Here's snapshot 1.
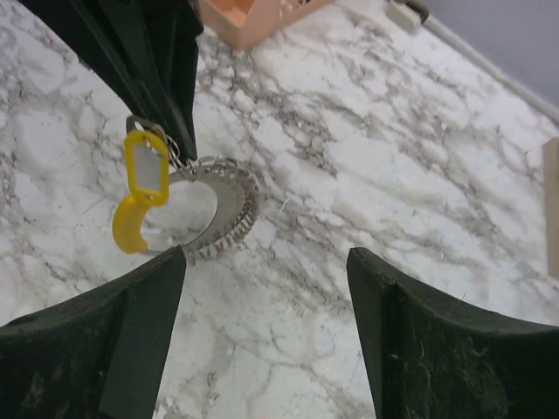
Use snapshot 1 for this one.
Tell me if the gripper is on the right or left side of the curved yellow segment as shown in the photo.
right
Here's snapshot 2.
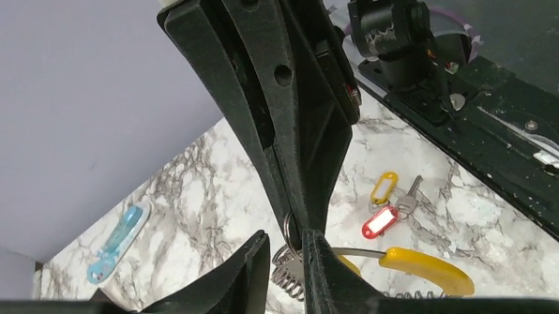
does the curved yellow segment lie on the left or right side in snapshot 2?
right
